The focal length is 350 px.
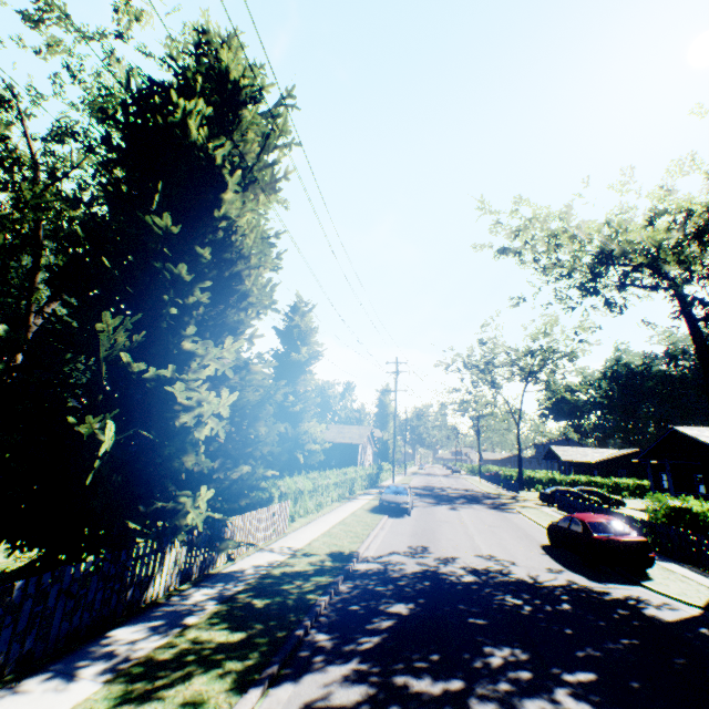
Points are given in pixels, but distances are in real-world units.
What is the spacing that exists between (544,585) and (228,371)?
10957 millimetres

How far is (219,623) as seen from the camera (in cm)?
689

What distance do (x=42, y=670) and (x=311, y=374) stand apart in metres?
33.1

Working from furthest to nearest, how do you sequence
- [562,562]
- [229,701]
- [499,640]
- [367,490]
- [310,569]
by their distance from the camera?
[367,490], [562,562], [310,569], [499,640], [229,701]

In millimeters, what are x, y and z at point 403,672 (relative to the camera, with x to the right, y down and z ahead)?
(815, 5264, 5859)

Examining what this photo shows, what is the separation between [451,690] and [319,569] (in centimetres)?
557

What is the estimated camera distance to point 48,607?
5645 mm

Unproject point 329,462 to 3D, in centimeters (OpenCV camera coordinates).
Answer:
(-274, 1185, 3891)

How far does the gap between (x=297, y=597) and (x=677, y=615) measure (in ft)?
31.2

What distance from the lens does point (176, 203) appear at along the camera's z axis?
9.54 metres

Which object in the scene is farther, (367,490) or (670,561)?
(367,490)

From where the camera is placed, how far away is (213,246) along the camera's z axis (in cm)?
948

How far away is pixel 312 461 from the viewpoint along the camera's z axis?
115ft

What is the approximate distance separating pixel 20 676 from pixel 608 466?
218 ft

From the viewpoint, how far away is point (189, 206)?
939 cm

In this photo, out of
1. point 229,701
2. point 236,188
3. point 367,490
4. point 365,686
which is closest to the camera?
point 229,701

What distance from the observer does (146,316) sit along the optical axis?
770cm

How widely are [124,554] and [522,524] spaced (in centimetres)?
2103

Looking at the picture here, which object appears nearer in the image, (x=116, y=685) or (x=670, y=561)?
(x=116, y=685)

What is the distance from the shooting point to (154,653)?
19.0 feet

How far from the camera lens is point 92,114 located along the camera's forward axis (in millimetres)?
15750

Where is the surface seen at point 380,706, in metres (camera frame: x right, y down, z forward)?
(0.37, 5.01, 5.05)

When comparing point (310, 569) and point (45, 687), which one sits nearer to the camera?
point (45, 687)
